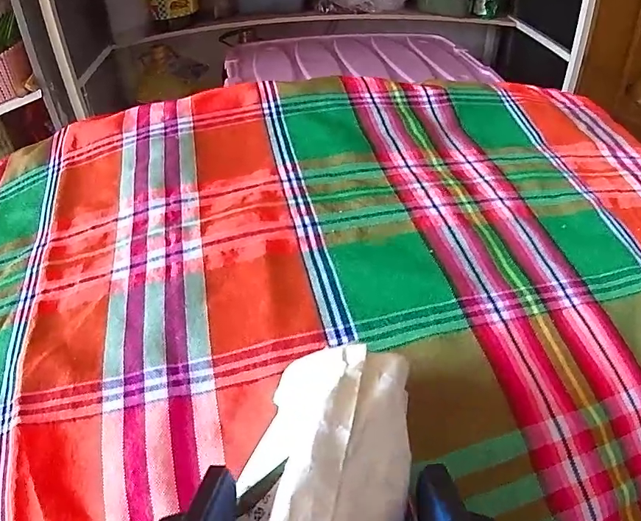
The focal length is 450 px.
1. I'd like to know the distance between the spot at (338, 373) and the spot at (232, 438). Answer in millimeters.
50 millimeters
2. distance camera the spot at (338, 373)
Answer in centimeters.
10.6 centimeters
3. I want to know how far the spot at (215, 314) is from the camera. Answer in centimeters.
16.8 centimeters
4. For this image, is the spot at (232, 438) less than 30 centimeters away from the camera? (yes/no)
yes
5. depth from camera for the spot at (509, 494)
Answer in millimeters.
115 millimeters
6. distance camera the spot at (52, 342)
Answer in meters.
0.160 meters
